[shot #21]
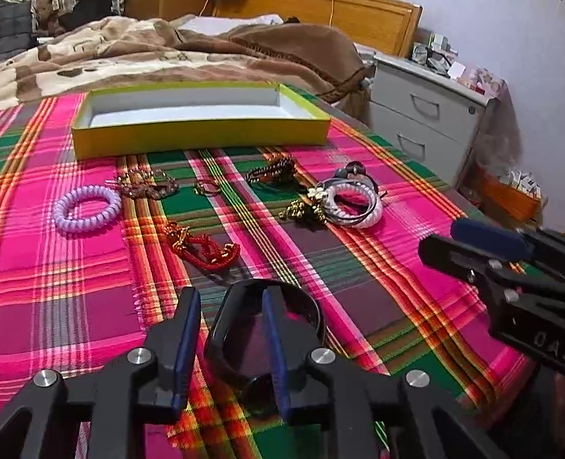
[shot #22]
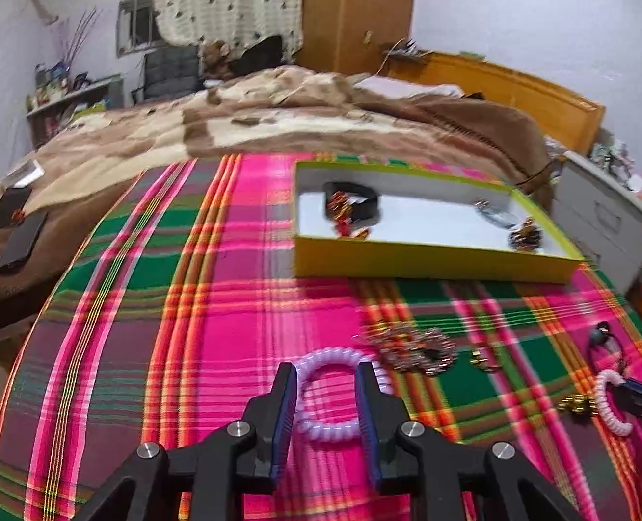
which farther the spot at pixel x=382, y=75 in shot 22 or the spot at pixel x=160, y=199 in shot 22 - The spot at pixel x=382, y=75 in shot 22.
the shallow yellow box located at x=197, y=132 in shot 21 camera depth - 11.5 inches.
